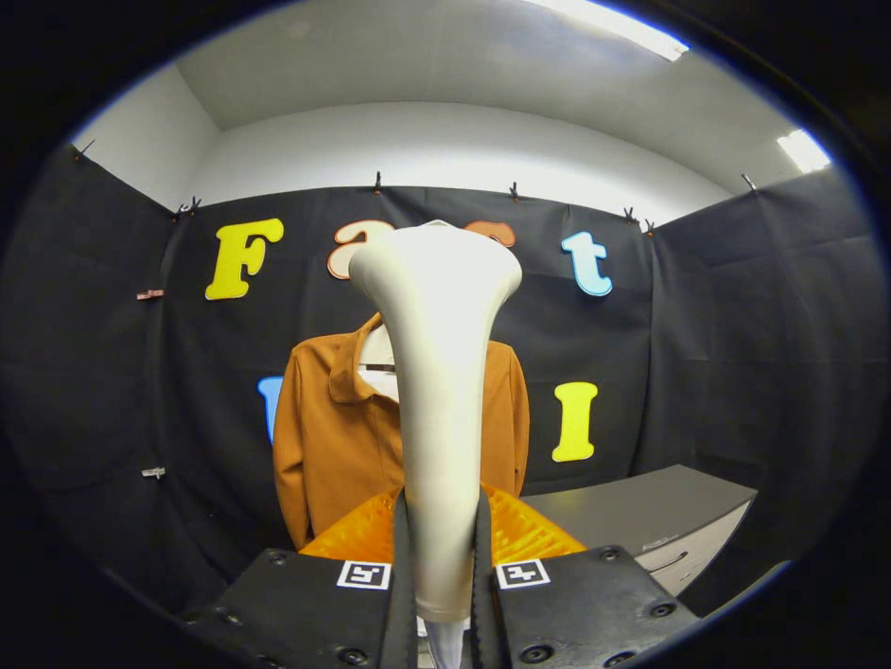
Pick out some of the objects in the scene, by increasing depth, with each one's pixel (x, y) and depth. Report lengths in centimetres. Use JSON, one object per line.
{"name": "brown jacket", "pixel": [337, 443], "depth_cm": 46.6}
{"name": "black curtain", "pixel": [212, 358], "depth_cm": 77.9}
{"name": "yellow letter", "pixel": [238, 248], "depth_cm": 83.2}
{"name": "yellow letter", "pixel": [338, 262], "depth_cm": 89.5}
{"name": "yellow letter", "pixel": [575, 397], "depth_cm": 99.8}
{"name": "blue letter", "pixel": [585, 253], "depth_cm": 102.8}

